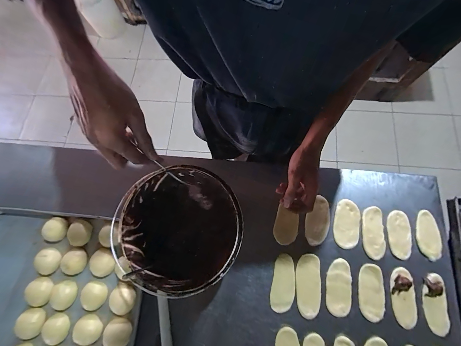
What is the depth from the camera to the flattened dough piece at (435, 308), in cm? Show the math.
Opposite edges: (430, 273), (439, 336)
Real size across the line of sight ≈ 14.2 cm
Size in pixels = √((439 − 430)² + (336 − 273)²) = 64 px
Focal length ≈ 210 px
Depth = focal length × real size ÷ size in pixels = 210 × 14.2 ÷ 64 = 46.6 cm
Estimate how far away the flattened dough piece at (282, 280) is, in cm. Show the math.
Opposite edges: (288, 254), (279, 313)
Real size across the line of sight ≈ 14.0 cm
Size in pixels = √((288 − 279)² + (313 − 254)²) = 60 px
Depth = focal length × real size ÷ size in pixels = 210 × 14.0 ÷ 60 = 49.0 cm
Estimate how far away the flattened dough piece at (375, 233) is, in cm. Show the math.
Opposite edges: (370, 206), (376, 260)
Real size across the line of sight ≈ 13.2 cm
Size in pixels = √((376 − 370)² + (260 − 206)²) = 54 px
Depth = focal length × real size ÷ size in pixels = 210 × 13.2 ÷ 54 = 51.3 cm
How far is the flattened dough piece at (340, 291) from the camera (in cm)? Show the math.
Opposite edges: (339, 258), (339, 317)
Real size across the line of sight ≈ 13.8 cm
Size in pixels = 317 − 258 = 59 px
Depth = focal length × real size ÷ size in pixels = 210 × 13.8 ÷ 59 = 49.1 cm
